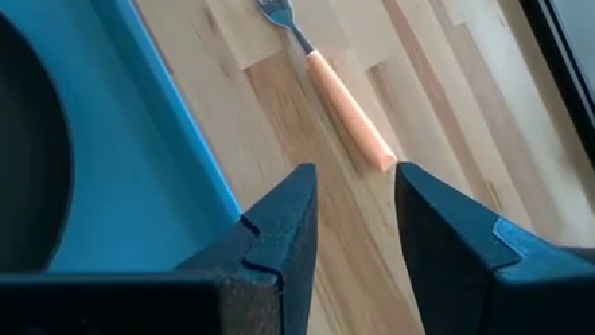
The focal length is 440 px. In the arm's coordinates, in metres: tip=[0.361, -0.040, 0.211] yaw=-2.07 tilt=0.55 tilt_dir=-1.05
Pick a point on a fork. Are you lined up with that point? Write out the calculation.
Fork: at (311, 62)
Spot straight below the gripper: (239, 160)
Offset right in the picture ≈ 0.055 m
Offset up in the picture ≈ 0.077 m
Picture right, in the arm's axes = (cos(yaw), sin(yaw)) = (cos(-2.07), sin(-2.07)) = (-0.479, -0.878)
Picture up, in the arm's axes = (-sin(yaw), cos(yaw)) = (0.878, -0.479)
Move = offset right · picture right + offset up · picture up = 0.055 · (-0.479, -0.878) + 0.077 · (0.878, -0.479) = (0.041, -0.085) m
New position = tip + move = (0.361, -0.040) + (0.041, -0.085) = (0.402, -0.125) m
Distance to move = √(0.041² + (-0.085)²) = 0.094 m
Lined up (within 0.02 m)? 0.094 ≥ 0.02, so no
